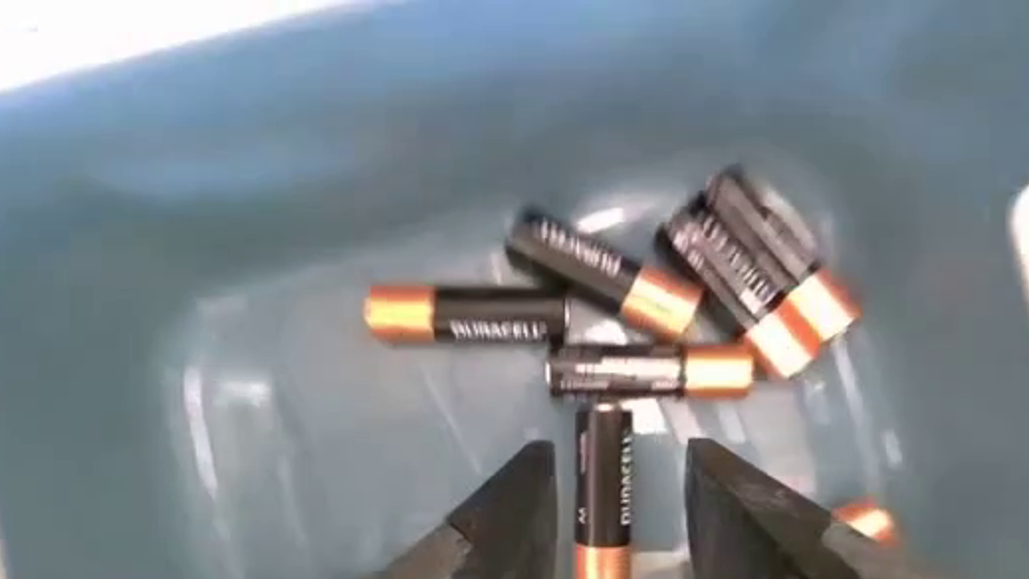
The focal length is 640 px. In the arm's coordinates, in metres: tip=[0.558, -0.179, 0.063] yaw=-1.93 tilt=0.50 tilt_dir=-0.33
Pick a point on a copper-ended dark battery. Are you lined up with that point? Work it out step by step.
Copper-ended dark battery: pixel (601, 504)
Where the gripper would land: (601, 465)
Gap right in the picture ~ 0.000 m
Gap up in the picture ~ -0.009 m
Picture right, in the arm's axes = (cos(yaw), sin(yaw)) = (cos(-1.93), sin(-1.93)) = (-0.352, -0.936)
Picture up, in the arm's axes = (-sin(yaw), cos(yaw)) = (0.936, -0.352)
Move = gap right * picture right + gap up * picture up = 0.000 * (-0.352, -0.936) + (-0.009) * (0.936, -0.352) = (-0.008, 0.003) m
New position = tip + move = (0.558, -0.179) + (-0.008, 0.003) = (0.550, -0.176) m
Distance to move = sqrt((-0.008)**2 + 0.003**2) = 0.009 m
Lined up (within 0.02 m)? 0.009 < 0.02, so yes
